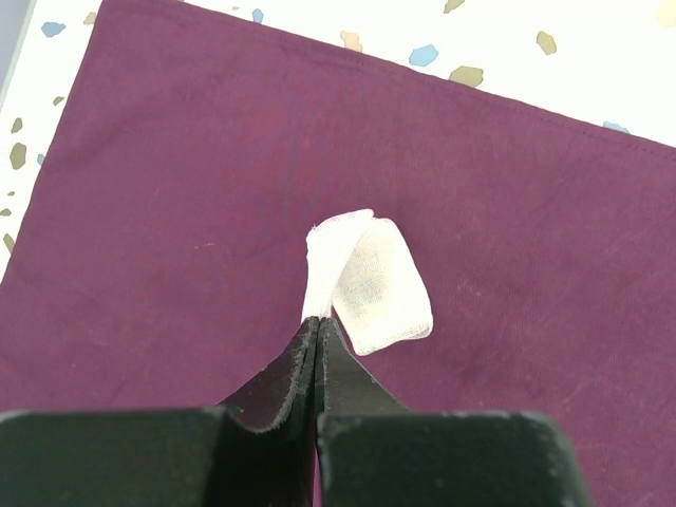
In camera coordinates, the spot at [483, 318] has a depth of 8.1 inches.
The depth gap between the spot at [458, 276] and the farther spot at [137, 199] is 1.7 inches.
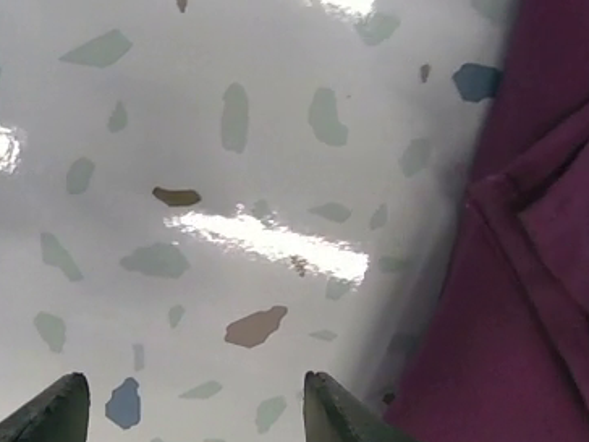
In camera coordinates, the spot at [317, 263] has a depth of 8.1 inches.
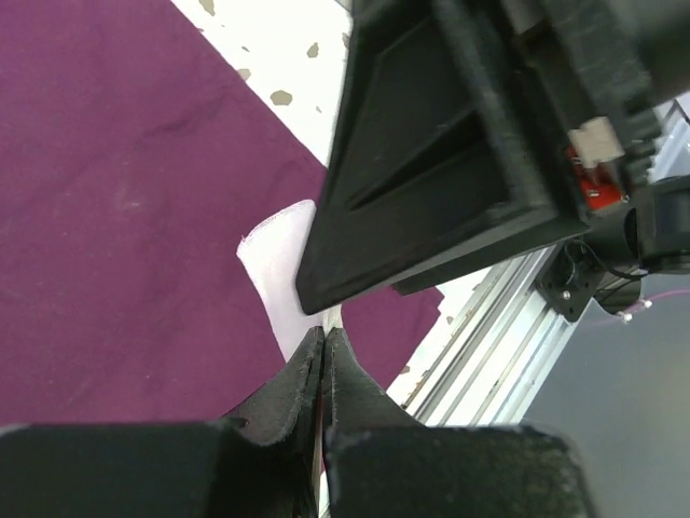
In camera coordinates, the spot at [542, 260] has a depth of 18.8 inches.
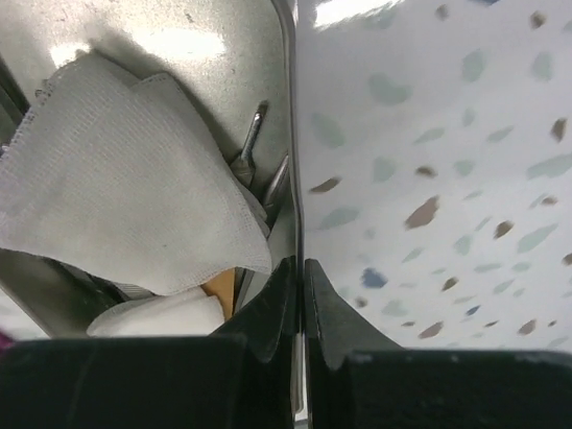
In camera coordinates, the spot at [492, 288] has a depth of 9.8 inches.
